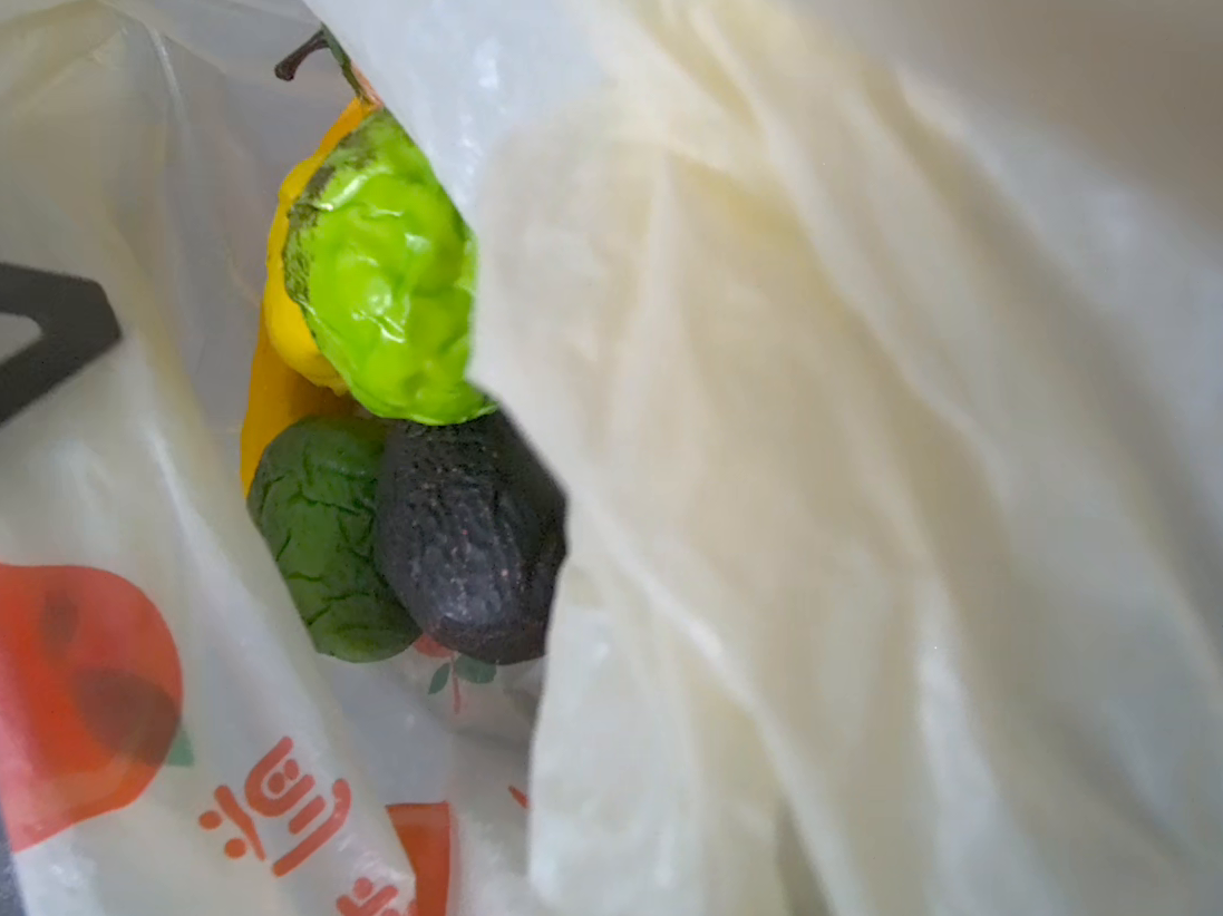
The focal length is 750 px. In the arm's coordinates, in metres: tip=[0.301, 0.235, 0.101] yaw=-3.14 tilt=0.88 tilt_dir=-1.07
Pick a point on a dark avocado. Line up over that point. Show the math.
Dark avocado: pixel (469, 499)
Where the gripper would land: (870, 772)
Gap right in the image: about -0.067 m
Gap up in the image: about 0.055 m
Image right, in the arm's axes = (cos(yaw), sin(yaw)) = (cos(-3.14), sin(-3.14)) = (-1.000, -0.002)
Image up, in the arm's axes = (-sin(yaw), cos(yaw)) = (0.002, -1.000)
Move = gap right * image right + gap up * image up = -0.067 * (-1.000, -0.002) + 0.055 * (0.002, -1.000) = (0.067, -0.055) m
Target = tip + move = (0.301, 0.235) + (0.067, -0.055) = (0.368, 0.180) m
Distance to move = sqrt(0.067^2 + (-0.055)^2) = 0.087 m
Lined up before the move (within 0.02 m)? 0.087 >= 0.02, so no
